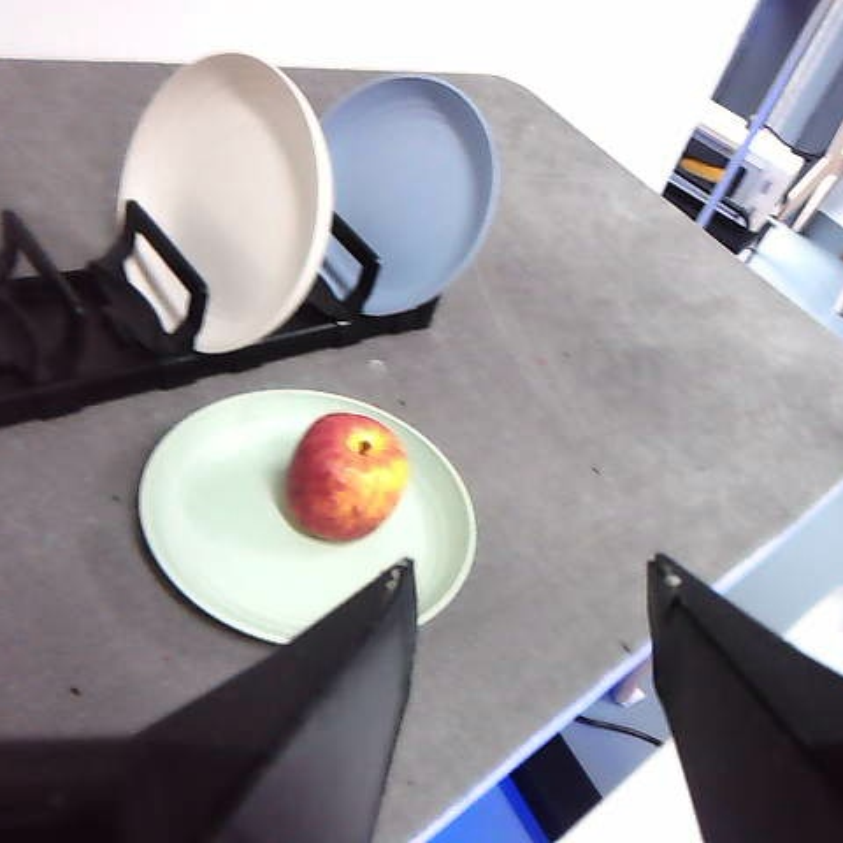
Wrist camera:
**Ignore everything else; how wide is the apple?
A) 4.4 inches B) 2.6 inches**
B)

